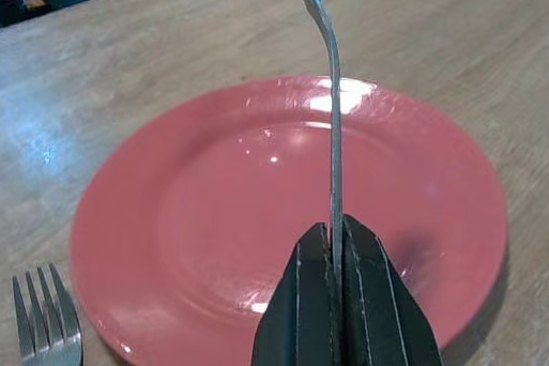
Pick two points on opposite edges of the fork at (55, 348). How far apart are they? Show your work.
Actual span ≈ 2.7 cm
Edges: (20, 352), (82, 346)
Span in the image = √((82 − 20)² + (352 − 346)²) = 62 px
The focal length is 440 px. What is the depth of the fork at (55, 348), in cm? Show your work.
Distance from the camera = focal length × actual span / span in the image = 440 × 2.7 / 62 = 19.2 cm
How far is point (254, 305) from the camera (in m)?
0.194
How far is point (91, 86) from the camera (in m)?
0.371
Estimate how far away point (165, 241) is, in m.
0.222
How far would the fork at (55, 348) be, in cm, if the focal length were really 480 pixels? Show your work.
Distance from the camera = focal length × actual span / span in the image = 480 × 2.7 / 62 = 20.9 cm
